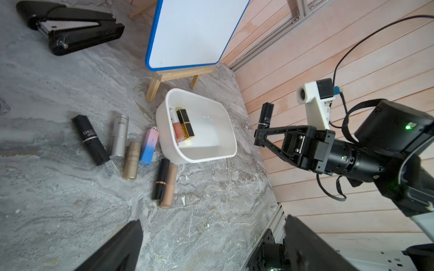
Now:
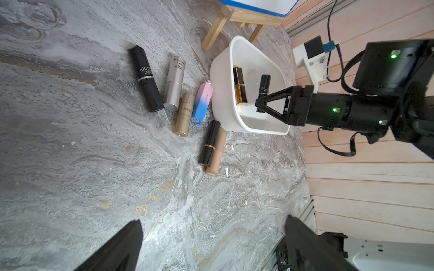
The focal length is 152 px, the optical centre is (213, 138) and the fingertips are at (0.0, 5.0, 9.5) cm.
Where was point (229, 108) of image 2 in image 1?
[172, 147]
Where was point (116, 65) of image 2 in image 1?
[61, 133]
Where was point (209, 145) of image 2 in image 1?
[160, 182]
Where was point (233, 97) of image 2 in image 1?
[173, 138]
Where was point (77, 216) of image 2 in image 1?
out of view
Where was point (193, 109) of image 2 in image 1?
[140, 154]
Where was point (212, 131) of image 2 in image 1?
[162, 168]
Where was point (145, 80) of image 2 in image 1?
[89, 140]
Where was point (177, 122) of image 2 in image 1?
[125, 169]
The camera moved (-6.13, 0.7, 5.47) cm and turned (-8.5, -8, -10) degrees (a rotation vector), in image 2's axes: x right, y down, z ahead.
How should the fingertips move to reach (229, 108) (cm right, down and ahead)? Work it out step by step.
Same point in image 1: (172, 147)
Lens distortion: small
With the camera's turn undone = (172, 147) rotated by (8.5, 8, 10) degrees = (195, 119)
Parallax in x = 195 - 229 = -34 px
Pixels from centre = 195 - 213 = -18 px
Depth = (focal length × move right - pixels from centre × move ahead) / parallax = (152 × (-6.13) - (-18) × 5.47) / (-34) = (-931.76 - (-98.46)) / (-34) = -833.3 / (-34) = 24.5 cm
Right of the camera ≈ 2.6 cm
Down from the camera ≈ -4.6 cm
Offset = (right, down, depth) - fingertips = (2.6, -4.6, 24.5) - (0.0, 5.0, 9.5) = (2.6, -9.6, 15.0) cm
Would the fingertips close on that exact spot? no
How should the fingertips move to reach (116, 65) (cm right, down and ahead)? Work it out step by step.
Same point in image 1: (61, 133)
Lens distortion: small, but non-square pixels can throw off triangulation
Estimated depth ≈ 18.4 cm
Right of the camera ≈ -11.7 cm
Down from the camera ≈ -8.4 cm
Offset = (right, down, depth) - fingertips = (-11.7, -8.4, 18.4) - (0.0, 5.0, 9.5) = (-11.7, -13.4, 8.9) cm
Would the fingertips close on that exact spot? no
